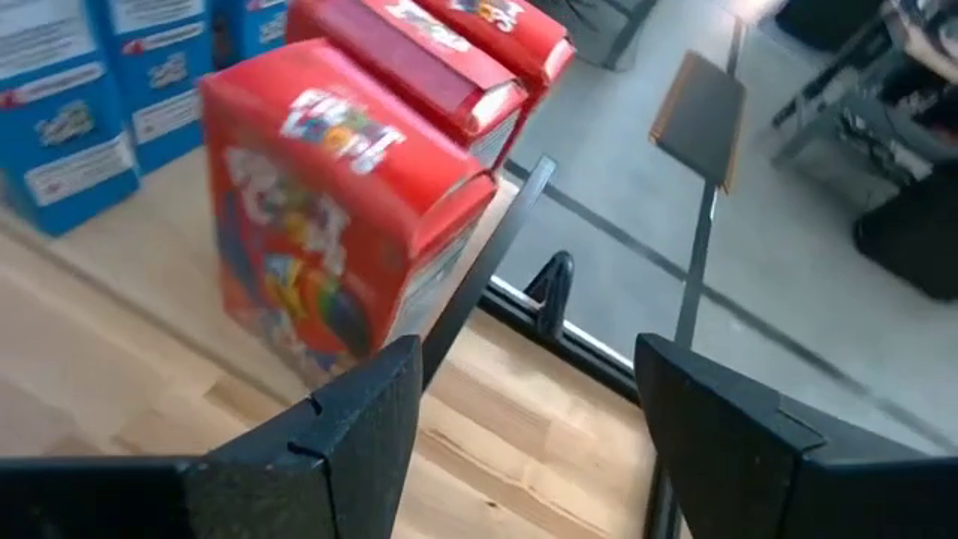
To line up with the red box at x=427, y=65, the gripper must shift left.
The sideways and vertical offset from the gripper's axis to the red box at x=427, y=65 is 0.030 metres left and 0.063 metres up.
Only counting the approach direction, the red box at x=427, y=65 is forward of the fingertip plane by 0.068 metres.
